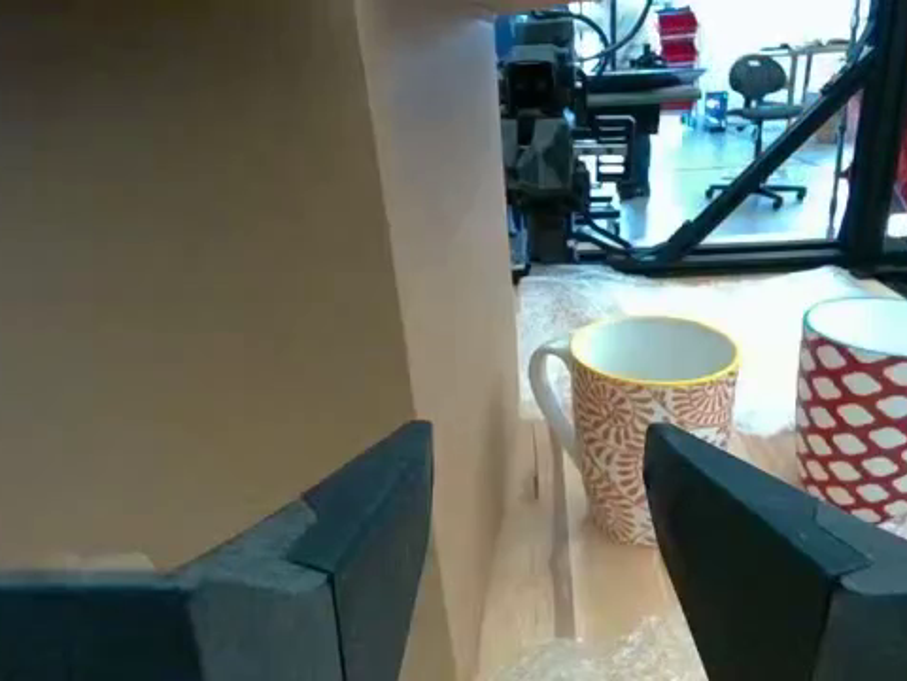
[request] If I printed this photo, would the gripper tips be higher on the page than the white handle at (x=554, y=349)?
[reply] No.
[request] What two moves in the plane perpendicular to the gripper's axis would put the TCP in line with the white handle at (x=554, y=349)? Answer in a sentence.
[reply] In the gripper's own frame, pointing the fingers straight at the white handle at (x=554, y=349) calls for a shift of 2 cm right and 5 cm down.
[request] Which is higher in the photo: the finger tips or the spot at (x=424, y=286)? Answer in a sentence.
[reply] In the photo, the spot at (x=424, y=286) appears higher than the finger tips.
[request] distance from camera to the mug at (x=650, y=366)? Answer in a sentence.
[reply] Relative to the camera, the mug at (x=650, y=366) sits at a depth of 30 cm.
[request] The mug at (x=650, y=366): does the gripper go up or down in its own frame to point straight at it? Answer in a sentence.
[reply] In the gripper's own frame, the vertical direction toward the mug at (x=650, y=366) is down.
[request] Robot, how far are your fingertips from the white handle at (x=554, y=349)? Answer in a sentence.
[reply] The gap between the jaw tips and the white handle at (x=554, y=349) is about 18 cm.
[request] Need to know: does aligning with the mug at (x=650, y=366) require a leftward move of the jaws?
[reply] No.
